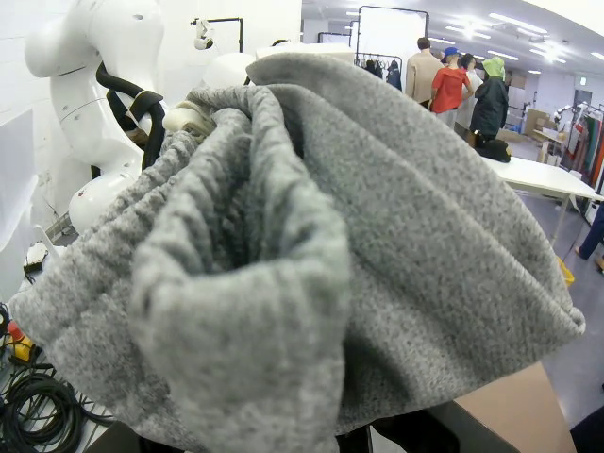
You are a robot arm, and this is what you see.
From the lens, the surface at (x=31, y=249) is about 81 cm away.
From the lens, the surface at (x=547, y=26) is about 331 cm away.
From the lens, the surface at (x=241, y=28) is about 215 cm away.
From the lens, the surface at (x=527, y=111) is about 456 cm away.
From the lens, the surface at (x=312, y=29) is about 468 cm away.
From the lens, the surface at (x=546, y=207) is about 337 cm away.
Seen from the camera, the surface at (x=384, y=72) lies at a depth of 365 cm.
